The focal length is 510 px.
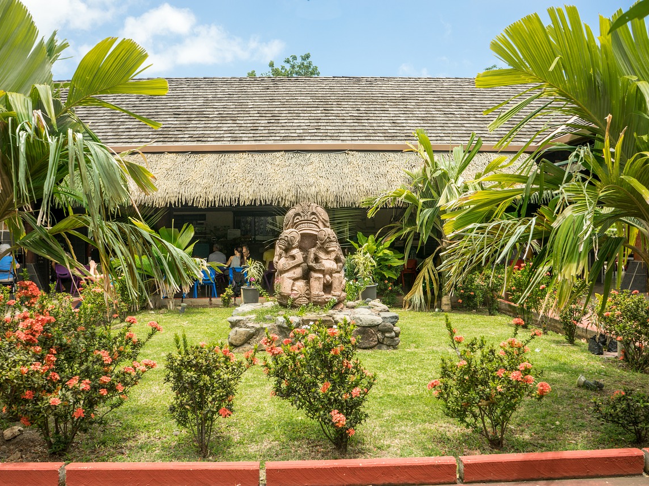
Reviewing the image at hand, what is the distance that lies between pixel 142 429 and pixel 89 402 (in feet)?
2.10

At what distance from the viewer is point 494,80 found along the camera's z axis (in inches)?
160

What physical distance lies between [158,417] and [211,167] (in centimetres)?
822

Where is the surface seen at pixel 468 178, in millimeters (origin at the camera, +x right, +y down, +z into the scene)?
(3114, -1400, 11071)

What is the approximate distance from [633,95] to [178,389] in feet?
12.3

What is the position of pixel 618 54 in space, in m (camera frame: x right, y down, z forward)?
(2.07, -1.32, 3.62)

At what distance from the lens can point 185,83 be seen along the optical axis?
50.4ft

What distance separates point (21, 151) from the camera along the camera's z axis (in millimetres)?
2923

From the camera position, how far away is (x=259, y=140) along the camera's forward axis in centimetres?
1282

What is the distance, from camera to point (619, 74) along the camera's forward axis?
11.9 ft

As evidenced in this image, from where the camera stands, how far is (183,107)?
553 inches

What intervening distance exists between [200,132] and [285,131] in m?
2.17

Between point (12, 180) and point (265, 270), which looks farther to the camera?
point (265, 270)

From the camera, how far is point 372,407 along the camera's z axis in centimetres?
449

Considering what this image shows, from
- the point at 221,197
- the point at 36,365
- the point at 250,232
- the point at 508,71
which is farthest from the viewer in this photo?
the point at 250,232

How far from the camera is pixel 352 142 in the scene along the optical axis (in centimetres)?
1267

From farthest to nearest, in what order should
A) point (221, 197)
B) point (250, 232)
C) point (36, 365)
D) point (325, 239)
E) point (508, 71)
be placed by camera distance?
point (250, 232), point (221, 197), point (325, 239), point (508, 71), point (36, 365)

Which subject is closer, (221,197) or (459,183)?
(459,183)

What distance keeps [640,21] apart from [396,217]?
9.37 m

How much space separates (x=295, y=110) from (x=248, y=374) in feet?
32.6

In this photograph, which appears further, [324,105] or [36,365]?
[324,105]

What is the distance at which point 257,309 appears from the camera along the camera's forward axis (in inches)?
302

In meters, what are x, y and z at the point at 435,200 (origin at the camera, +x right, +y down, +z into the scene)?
(2.05, -0.79, 9.42)
